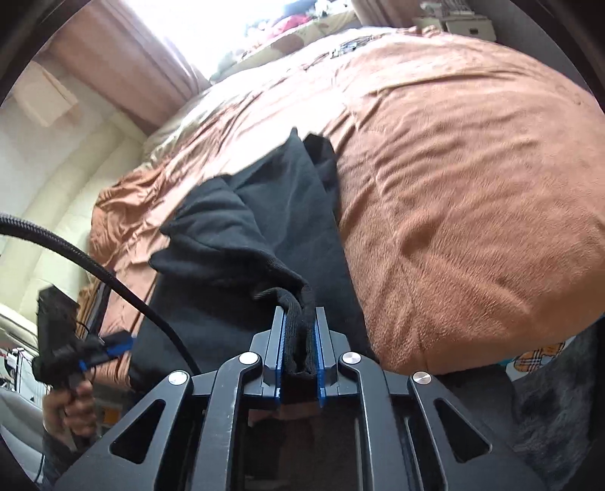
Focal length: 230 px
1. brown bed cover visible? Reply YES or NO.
YES
